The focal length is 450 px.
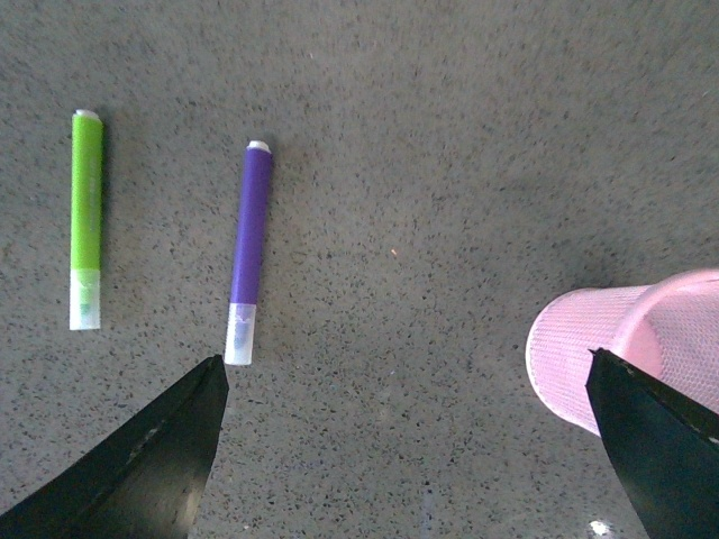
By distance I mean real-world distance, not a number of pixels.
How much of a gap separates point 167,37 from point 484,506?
13.61 inches

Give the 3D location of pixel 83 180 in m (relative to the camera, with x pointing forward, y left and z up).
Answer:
(0.263, 0.163, 0.056)

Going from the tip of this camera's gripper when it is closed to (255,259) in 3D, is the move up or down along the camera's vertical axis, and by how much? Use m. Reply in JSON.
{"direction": "up", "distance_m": 0.031}

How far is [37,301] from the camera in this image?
0.267m

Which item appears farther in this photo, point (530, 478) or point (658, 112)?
point (658, 112)

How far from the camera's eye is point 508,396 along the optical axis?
0.855 ft

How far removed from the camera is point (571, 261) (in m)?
0.269

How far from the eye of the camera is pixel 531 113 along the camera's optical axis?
27.8 centimetres

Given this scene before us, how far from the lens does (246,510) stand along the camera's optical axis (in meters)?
0.253

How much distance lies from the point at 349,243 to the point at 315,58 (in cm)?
12.1

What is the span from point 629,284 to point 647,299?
0.112 metres

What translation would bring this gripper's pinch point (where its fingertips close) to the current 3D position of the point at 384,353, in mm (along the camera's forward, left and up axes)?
(161, -6, -24)

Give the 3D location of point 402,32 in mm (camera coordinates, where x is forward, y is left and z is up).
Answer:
(284, -28, 155)

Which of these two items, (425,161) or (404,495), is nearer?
(404,495)

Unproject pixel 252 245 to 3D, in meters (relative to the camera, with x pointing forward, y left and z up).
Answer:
(0.262, 0.063, 0.018)

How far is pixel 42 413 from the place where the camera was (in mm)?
260

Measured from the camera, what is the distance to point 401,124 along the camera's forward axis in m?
0.277

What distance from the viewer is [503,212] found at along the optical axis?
0.891 ft

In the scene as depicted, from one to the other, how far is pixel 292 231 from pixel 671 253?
9.03 inches

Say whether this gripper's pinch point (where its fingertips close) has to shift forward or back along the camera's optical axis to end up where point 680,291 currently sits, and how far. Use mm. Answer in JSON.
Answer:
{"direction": "forward", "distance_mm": 75}

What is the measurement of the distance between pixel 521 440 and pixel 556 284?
0.094m

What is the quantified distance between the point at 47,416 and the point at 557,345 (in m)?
0.289

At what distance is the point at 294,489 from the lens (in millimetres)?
254

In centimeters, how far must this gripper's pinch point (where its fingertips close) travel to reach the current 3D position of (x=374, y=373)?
16.4
